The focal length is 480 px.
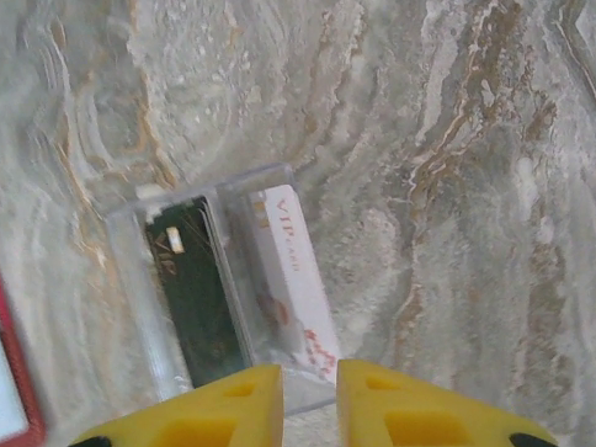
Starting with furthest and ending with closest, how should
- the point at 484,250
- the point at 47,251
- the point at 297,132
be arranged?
the point at 484,250, the point at 297,132, the point at 47,251

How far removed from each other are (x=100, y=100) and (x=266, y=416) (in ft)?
0.684

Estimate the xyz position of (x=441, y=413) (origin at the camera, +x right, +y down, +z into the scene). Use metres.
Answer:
(0.021, 0.028, 0.072)

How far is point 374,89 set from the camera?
0.269 metres

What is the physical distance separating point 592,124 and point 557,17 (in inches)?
2.86

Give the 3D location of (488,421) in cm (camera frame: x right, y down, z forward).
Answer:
(2.6, 2.8, 6.7)

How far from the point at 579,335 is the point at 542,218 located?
8.0 cm

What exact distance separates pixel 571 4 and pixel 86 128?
0.992 ft

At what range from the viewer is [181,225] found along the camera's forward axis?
20.9 cm

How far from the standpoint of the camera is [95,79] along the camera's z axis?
234mm

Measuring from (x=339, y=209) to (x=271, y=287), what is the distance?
66 mm

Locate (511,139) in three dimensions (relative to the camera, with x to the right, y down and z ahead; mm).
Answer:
(131, -52, 290)

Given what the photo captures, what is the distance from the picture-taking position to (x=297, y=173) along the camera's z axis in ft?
0.851

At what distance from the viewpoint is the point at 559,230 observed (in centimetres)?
30.0

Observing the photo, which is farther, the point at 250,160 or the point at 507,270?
the point at 507,270

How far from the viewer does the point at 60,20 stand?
23.0cm

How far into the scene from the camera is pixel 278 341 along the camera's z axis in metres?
0.230

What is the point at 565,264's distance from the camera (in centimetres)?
30.1

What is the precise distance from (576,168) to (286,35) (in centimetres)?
20.2

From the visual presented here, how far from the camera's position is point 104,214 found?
0.237m

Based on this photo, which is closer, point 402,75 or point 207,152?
point 207,152

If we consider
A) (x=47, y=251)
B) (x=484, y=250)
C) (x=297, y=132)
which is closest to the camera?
(x=47, y=251)

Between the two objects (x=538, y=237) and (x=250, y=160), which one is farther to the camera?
(x=538, y=237)
